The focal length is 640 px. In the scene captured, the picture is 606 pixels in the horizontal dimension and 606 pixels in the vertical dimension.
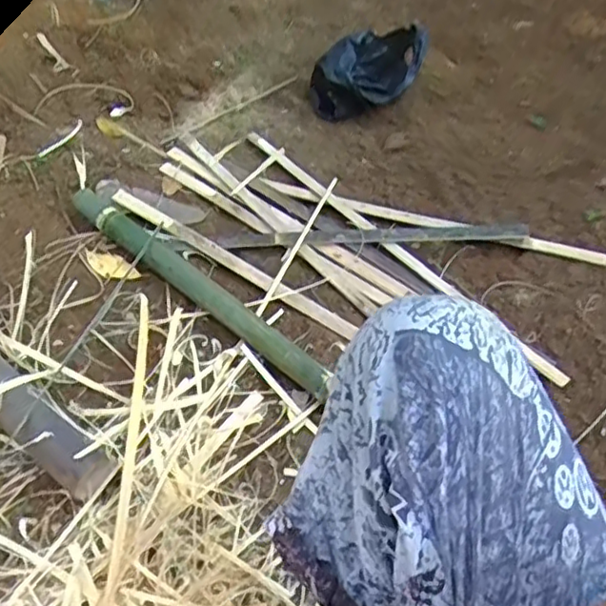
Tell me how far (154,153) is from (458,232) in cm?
55.7

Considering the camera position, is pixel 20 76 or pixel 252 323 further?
pixel 20 76

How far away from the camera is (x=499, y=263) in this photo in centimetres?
106.8

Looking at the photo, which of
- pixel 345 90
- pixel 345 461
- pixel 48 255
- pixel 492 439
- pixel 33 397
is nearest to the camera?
pixel 492 439

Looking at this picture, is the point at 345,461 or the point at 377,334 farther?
the point at 345,461

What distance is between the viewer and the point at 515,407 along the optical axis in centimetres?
42.5

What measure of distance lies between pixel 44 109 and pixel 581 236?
102.9 cm

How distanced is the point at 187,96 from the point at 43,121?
11.35 inches

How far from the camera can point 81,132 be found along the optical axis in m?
1.197

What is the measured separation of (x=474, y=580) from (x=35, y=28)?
56.83 inches

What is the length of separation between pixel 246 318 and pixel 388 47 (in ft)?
2.577

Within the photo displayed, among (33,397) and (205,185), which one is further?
(205,185)

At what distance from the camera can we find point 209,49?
1.481 meters

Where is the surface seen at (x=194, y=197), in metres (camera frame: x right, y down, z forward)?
(-0.187, -0.183, 1.115)

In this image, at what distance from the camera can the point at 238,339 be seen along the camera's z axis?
917mm

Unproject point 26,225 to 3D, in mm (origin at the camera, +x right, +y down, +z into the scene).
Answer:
(-443, -124, 1031)

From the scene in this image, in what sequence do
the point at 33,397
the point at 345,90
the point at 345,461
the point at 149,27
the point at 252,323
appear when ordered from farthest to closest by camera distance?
the point at 149,27 → the point at 345,90 → the point at 252,323 → the point at 33,397 → the point at 345,461

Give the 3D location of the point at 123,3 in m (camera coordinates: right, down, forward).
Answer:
(-0.427, -0.712, 1.529)

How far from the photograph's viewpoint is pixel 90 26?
1.452 meters

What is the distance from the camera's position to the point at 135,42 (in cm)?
143.9

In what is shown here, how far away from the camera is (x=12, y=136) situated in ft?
3.915

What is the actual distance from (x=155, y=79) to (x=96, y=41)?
202 millimetres

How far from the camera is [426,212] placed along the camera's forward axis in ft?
3.707
